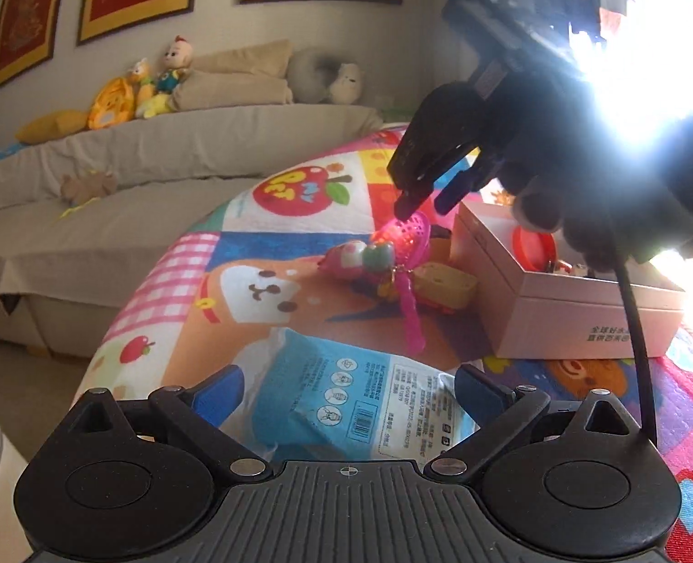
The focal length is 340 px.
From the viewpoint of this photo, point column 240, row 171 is 1.163 m away.
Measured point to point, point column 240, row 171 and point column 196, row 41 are 0.707 m apart.
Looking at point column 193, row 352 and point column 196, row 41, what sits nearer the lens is point column 193, row 352.
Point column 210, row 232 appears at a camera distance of 0.406 m.
